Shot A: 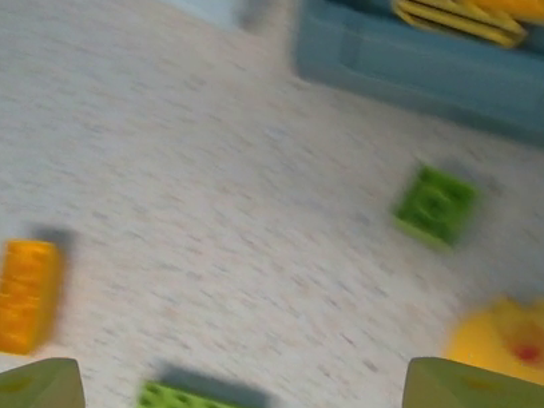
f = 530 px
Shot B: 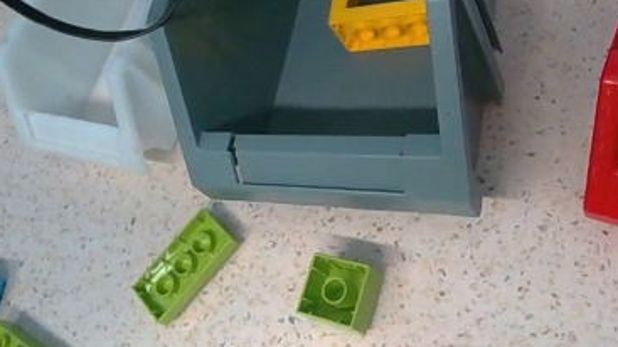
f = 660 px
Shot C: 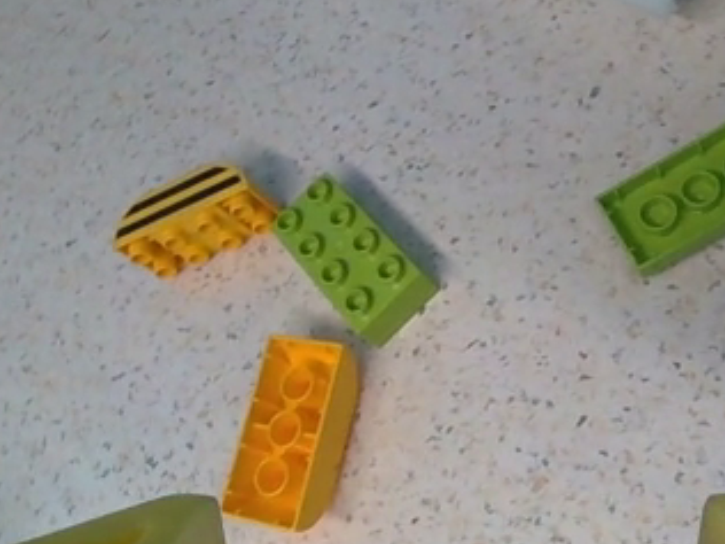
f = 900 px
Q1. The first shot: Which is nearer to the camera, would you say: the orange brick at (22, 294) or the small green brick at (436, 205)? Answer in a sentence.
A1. Between the orange brick at (22, 294) and the small green brick at (436, 205), the one that comes first in depth is the small green brick.

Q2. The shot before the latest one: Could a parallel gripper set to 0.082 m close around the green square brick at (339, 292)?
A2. yes

